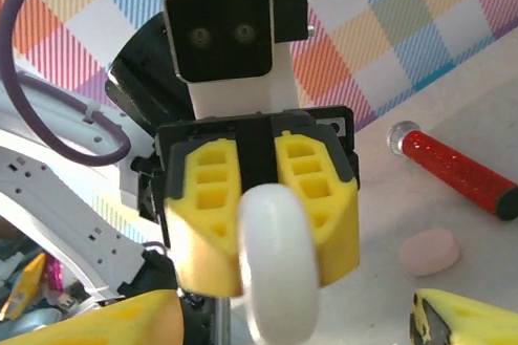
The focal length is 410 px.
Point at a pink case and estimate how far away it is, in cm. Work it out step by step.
Location: (430, 251)
Edge pixels: (402, 261), (457, 243)
Apparent size = sqrt((457 - 402)^2 + (261 - 243)^2) = 58 px
True size ≈ 5.9 cm
Distance from the camera = focal length * true size / apparent size = 410 * 5.9 / 58 = 41.7 cm
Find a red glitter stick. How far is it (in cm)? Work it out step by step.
Location: (456, 170)
Edge pixels: (447, 185), (465, 155)
Apparent size = sqrt((465 - 447)^2 + (185 - 155)^2) = 35 px
True size ≈ 3.9 cm
Distance from the camera = focal length * true size / apparent size = 410 * 3.9 / 35 = 45.7 cm
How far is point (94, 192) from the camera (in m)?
0.78
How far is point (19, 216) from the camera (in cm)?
41.5
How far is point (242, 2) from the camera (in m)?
0.16
